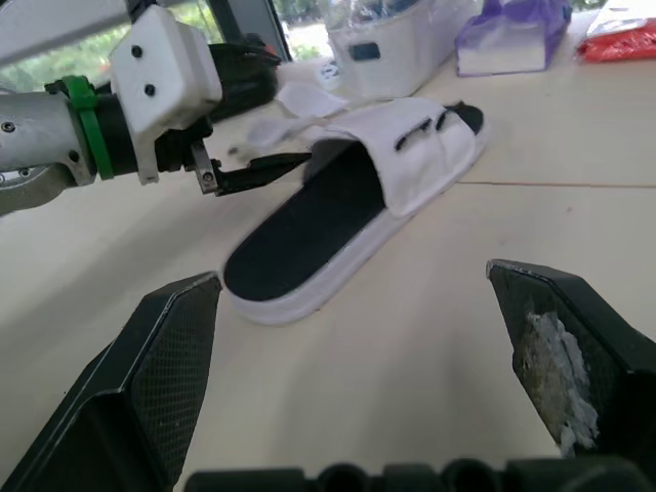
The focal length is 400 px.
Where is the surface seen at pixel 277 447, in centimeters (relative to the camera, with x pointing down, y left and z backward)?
(8.6, 2.3, -17.2)

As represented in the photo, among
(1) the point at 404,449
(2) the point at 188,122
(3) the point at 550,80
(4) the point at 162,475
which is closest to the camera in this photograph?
(4) the point at 162,475

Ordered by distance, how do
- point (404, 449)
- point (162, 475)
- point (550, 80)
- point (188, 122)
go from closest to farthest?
point (162, 475) → point (404, 449) → point (188, 122) → point (550, 80)

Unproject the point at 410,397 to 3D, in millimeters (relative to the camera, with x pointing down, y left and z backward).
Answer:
(63, -35, -170)

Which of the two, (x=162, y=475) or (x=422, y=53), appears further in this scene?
(x=422, y=53)

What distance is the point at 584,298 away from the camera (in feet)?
0.228

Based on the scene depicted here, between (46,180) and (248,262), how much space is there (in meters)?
0.118

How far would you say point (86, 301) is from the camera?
311 millimetres

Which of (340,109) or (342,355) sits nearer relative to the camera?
(342,355)

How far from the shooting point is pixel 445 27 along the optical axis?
431mm

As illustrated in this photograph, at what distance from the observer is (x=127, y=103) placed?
204mm

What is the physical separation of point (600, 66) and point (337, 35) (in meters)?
0.248

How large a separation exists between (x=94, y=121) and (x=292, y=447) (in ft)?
0.643

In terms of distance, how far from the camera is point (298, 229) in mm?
260

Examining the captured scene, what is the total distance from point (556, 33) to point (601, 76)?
7.2 centimetres

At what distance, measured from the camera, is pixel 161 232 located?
13.98 inches

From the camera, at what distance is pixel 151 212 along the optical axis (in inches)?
15.21

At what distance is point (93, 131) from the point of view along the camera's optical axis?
21.6cm

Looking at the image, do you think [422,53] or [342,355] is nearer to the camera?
[342,355]

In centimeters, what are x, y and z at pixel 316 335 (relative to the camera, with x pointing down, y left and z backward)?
(4.7, 0.7, -21.6)

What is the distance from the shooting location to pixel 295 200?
0.285m

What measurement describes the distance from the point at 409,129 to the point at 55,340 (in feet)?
0.941

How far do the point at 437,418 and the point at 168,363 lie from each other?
0.404ft
